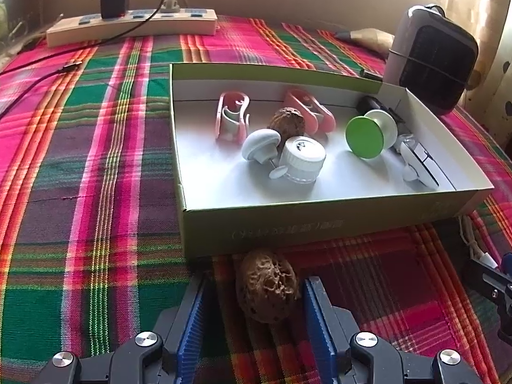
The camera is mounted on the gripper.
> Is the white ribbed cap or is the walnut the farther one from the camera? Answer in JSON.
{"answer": "white ribbed cap"}
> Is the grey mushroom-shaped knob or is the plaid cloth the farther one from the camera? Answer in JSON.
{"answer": "grey mushroom-shaped knob"}
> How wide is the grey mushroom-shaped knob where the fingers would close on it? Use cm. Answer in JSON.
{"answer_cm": 2.1}
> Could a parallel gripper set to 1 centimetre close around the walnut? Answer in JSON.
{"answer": false}
